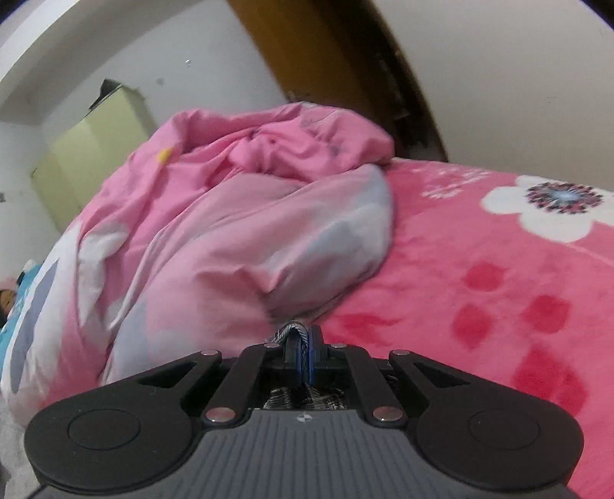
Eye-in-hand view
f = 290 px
lens-to-surface at [61, 263] distance	31.8 cm
the surface at [256, 216] camera range	37.2 cm
camera depth of the surface at [395, 235]	42.3 cm
the surface at [176, 260] range from camera	28.9 cm
